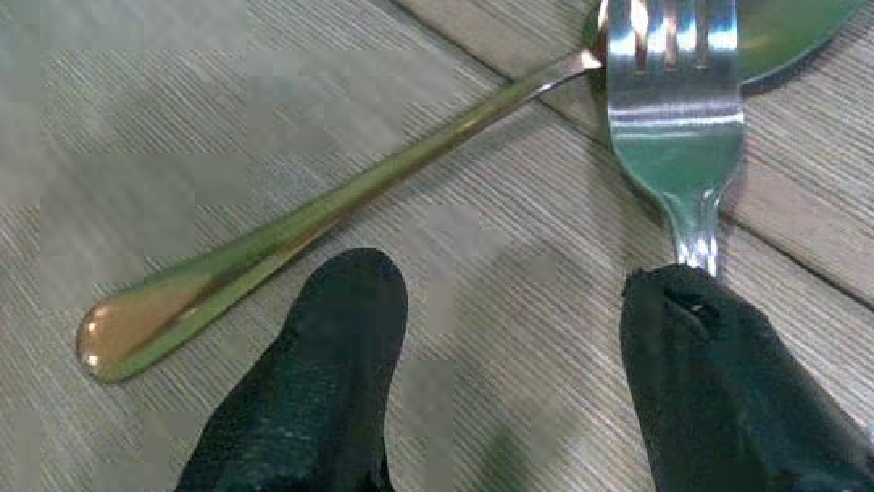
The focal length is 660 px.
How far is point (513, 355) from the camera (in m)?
0.137
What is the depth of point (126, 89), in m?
0.184
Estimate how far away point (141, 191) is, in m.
0.171
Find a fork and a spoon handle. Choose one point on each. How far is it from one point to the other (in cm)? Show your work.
Fork: at (673, 73), depth ≈ 14.3 cm
Spoon handle: at (128, 331), depth ≈ 14.9 cm
Offset in the image plane ≈ 13.5 cm
Depth offset = 14.9 − 14.3 = 0.6 cm
Total distance = √(offset in the image plane² + depth offset²) = √(13.5² + 0.6²) = 13.5 cm
